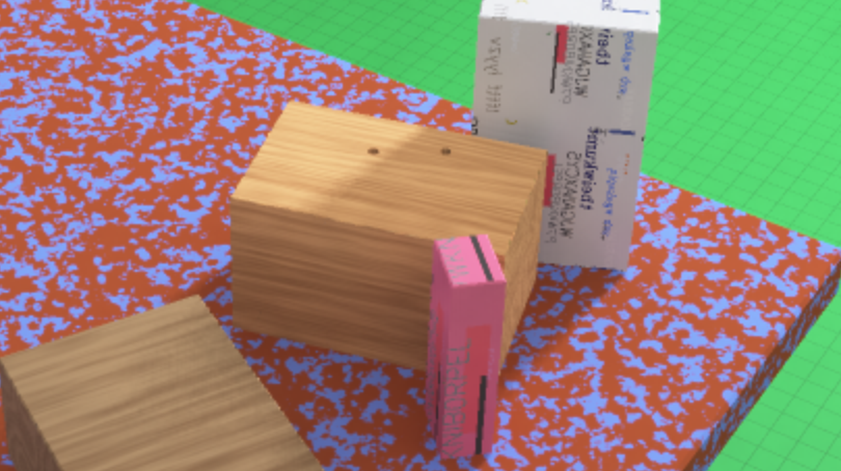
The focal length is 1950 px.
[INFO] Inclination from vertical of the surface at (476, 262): 90°
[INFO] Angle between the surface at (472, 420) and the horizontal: 90°
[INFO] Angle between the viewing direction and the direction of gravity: 52°
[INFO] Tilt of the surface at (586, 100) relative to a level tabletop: 90°
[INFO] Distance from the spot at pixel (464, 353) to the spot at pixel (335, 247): 8.6 centimeters
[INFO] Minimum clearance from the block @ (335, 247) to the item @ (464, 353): 1.4 centimeters
